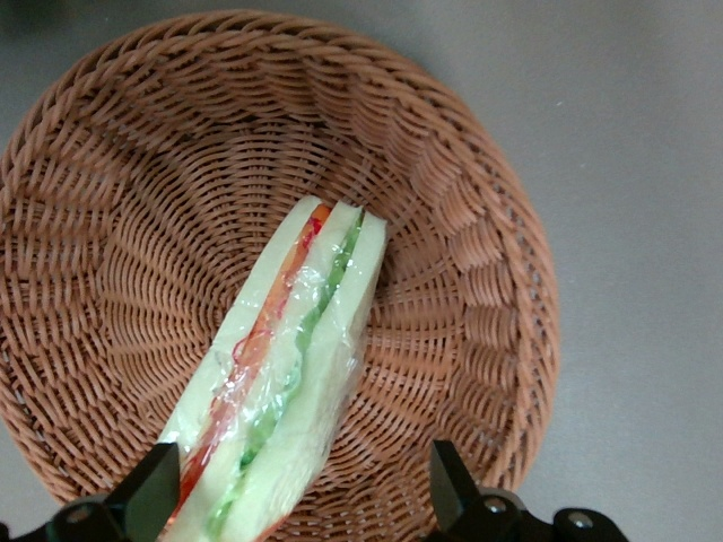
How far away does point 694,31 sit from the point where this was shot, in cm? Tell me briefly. It's about 20.6 centimeters away.
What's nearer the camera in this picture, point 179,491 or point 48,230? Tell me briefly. Point 179,491 is nearer.
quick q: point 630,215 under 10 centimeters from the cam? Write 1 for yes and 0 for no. 0
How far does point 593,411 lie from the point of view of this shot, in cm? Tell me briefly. Approximately 24.0 centimeters.
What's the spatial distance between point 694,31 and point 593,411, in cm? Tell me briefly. Roughly 19.5 centimeters in a straight line.
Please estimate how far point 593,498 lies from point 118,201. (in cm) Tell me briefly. It's about 31.5 centimeters.
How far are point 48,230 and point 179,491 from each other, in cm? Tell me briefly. Best guess: 16.1 centimeters.
